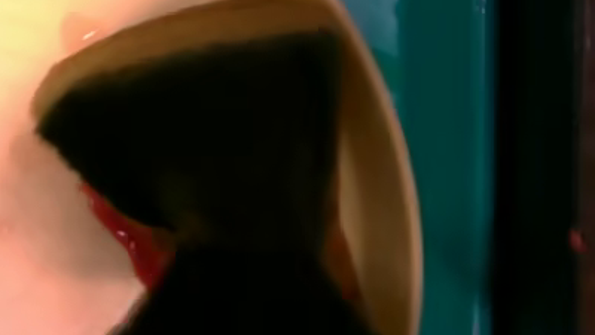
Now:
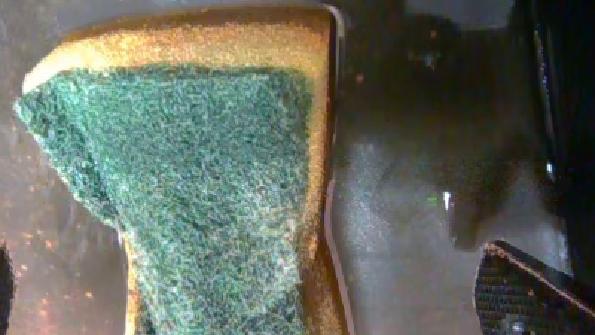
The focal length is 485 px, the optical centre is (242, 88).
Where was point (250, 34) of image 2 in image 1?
moved
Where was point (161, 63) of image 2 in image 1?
moved
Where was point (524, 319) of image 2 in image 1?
on the gripper
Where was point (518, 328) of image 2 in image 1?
on the gripper
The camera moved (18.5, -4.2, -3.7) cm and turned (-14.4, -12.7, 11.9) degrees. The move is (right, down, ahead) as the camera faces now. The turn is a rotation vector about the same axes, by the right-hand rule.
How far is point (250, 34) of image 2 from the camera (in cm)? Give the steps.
Match in image 1: it moved, so can't triangulate
Depth ≈ 8.9 cm
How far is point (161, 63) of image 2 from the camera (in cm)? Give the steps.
Match in image 1: it moved, so can't triangulate
Depth ≈ 8.4 cm
